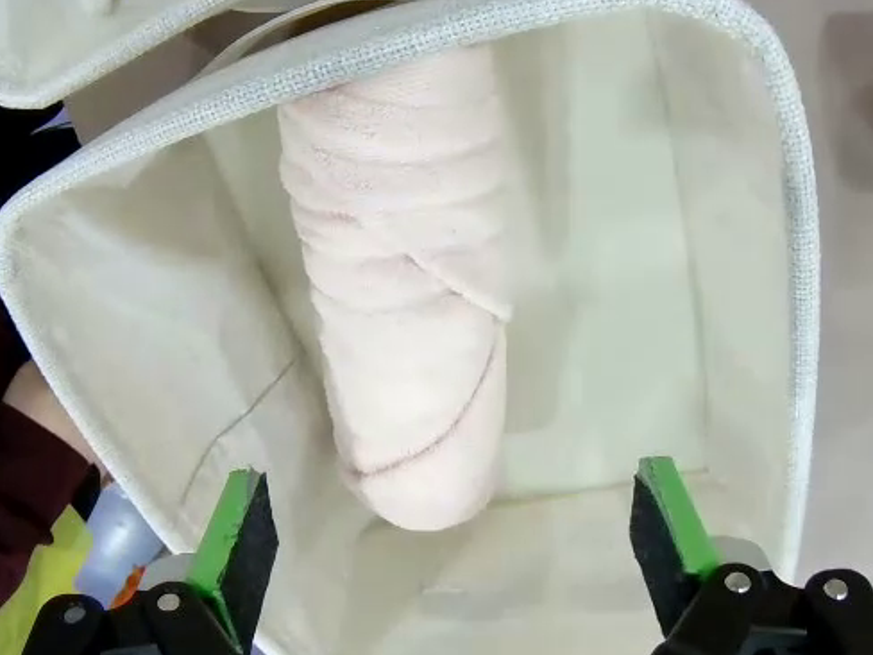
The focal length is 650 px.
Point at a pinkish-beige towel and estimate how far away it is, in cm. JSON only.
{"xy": [399, 344], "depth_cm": 23.5}
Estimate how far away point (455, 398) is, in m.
0.251
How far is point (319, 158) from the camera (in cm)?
20.2
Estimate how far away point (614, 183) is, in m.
0.263
